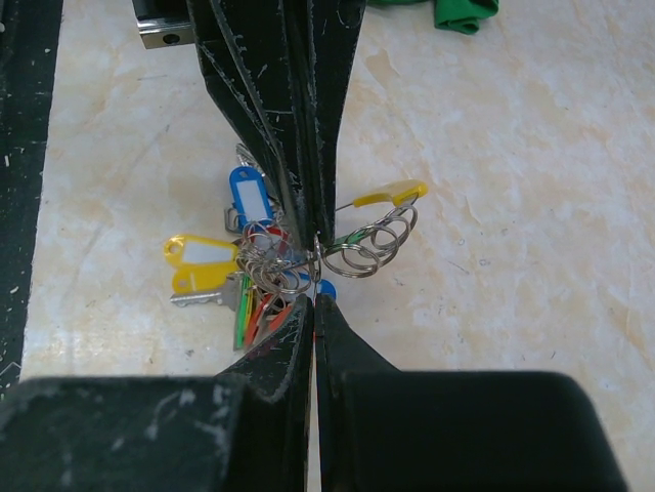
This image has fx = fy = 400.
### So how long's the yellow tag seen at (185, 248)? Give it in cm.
Approximately 4.4cm.

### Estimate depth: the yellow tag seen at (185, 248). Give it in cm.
Approximately 25.4cm.

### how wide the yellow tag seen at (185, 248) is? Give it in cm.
Approximately 1.9cm.

